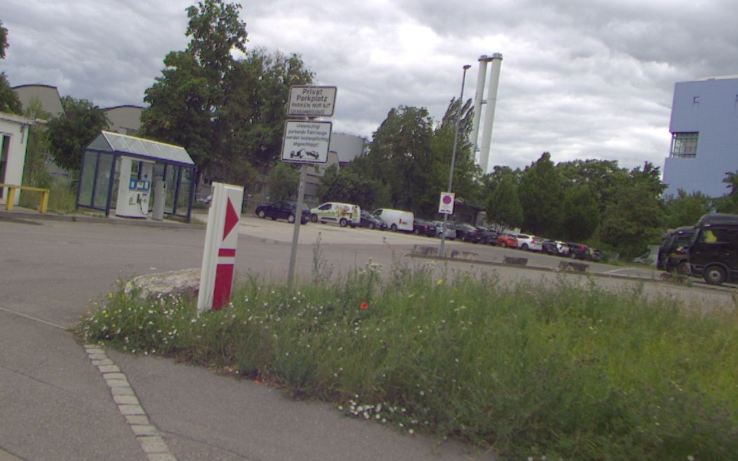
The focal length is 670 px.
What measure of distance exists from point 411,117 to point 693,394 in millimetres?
66352

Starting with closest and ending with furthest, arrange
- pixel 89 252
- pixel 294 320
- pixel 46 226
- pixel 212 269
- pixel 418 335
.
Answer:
pixel 418 335 → pixel 294 320 → pixel 212 269 → pixel 89 252 → pixel 46 226

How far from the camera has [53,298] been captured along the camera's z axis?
7891mm

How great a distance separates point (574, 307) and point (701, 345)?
1402 millimetres

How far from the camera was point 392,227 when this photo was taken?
2374 inches

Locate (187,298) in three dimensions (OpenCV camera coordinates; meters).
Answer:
(-1.86, 0.67, 6.79)

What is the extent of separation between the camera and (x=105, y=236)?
1908cm

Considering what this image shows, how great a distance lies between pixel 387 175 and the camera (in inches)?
2795

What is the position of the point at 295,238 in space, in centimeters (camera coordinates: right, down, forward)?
(-359, 35, 3217)

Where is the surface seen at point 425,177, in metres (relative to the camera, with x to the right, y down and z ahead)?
(5.71, -5.32, 71.38)

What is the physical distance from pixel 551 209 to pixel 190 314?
76981mm

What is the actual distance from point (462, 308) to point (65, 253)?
9311 mm

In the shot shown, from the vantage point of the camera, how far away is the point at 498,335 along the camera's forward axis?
219 inches

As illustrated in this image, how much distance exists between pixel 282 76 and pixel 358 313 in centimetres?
6608

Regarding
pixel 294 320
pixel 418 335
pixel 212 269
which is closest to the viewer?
pixel 418 335

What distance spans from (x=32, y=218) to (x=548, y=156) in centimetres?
6918

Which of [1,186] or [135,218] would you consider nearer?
[1,186]

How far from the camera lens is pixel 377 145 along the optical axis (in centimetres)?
7410

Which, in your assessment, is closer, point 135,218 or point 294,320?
point 294,320

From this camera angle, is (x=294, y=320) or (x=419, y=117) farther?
(x=419, y=117)

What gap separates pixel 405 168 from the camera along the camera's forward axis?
71028 mm

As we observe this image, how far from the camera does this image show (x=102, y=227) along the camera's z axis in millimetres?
22712

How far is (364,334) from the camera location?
5.77 m
